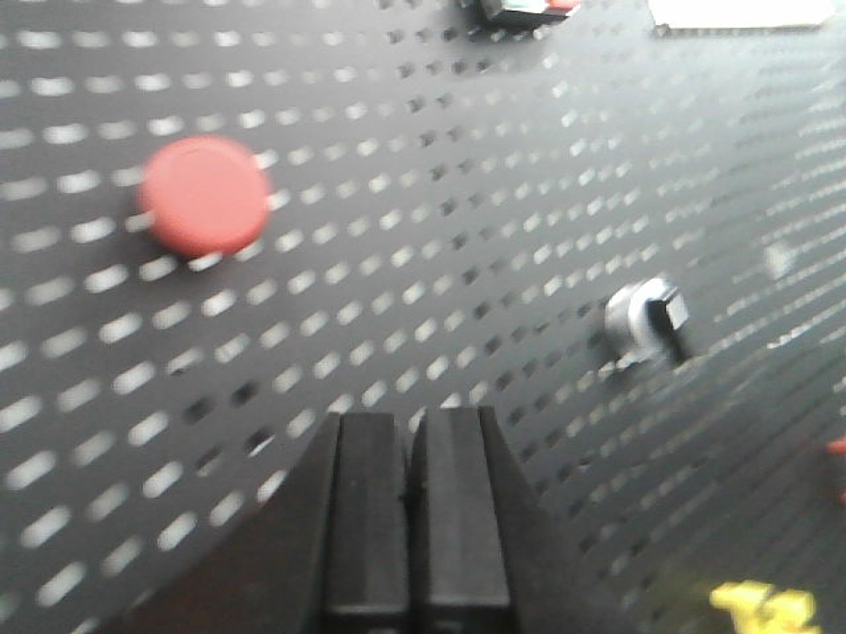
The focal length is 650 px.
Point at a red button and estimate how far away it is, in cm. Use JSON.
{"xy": [205, 197], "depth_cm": 19.8}
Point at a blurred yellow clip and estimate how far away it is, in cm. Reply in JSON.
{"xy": [766, 606], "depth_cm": 30.0}
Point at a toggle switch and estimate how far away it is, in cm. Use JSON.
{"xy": [649, 322], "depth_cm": 31.1}
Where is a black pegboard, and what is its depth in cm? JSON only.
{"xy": [436, 200], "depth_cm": 27.8}
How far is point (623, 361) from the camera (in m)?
0.322
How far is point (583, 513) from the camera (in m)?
0.293
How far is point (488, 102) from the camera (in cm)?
31.0
